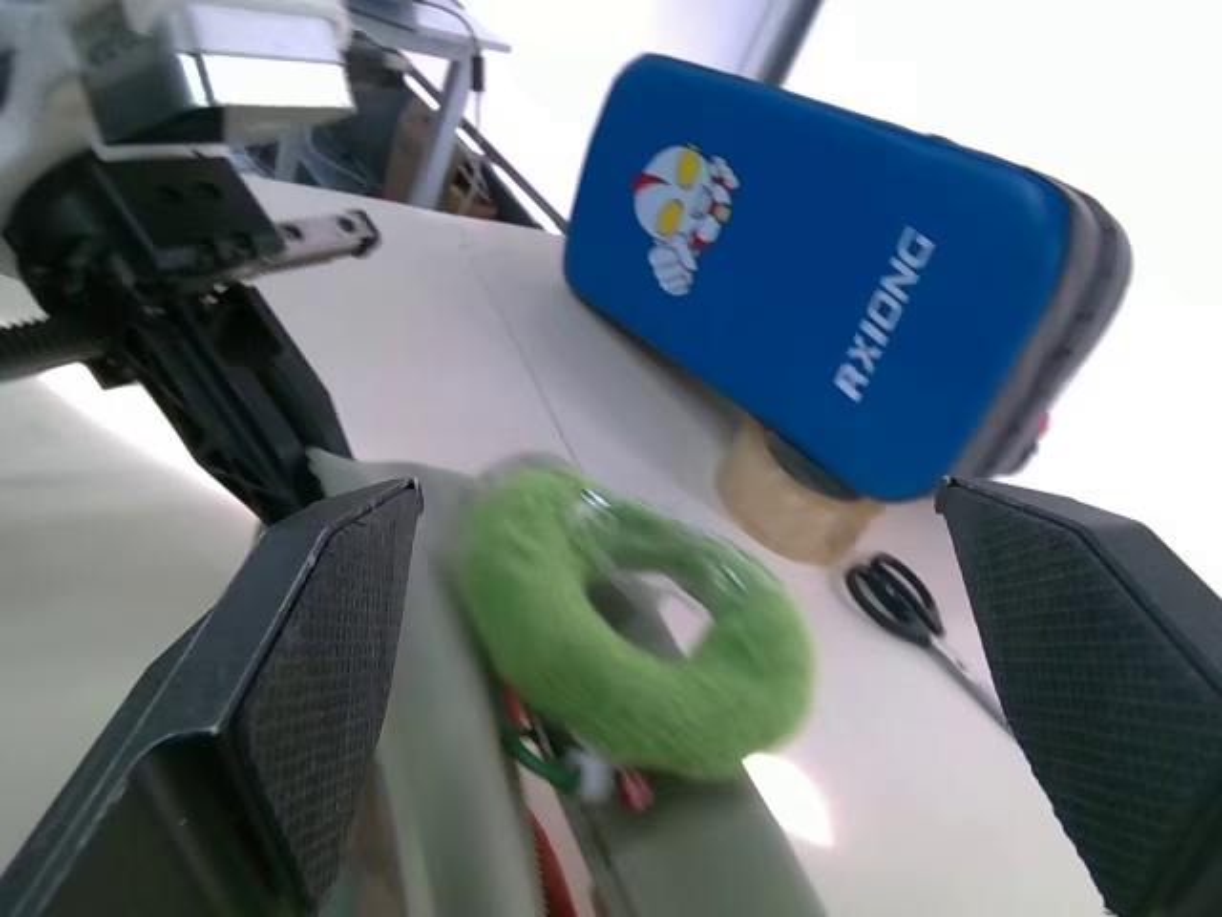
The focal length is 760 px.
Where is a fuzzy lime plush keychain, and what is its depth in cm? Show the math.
Location: (548, 533)
Edge pixels: (461, 555), (803, 715)
Apparent size = sqrt((803 - 461)^2 + (715 - 555)^2) = 378 px
Actual size: about 7.9 cm
Depth = focal length * actual size / apparent size = 760 * 7.9 / 378 = 15.9 cm
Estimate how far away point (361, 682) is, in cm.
8.0
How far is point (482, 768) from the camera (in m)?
0.134
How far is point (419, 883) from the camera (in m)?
0.123
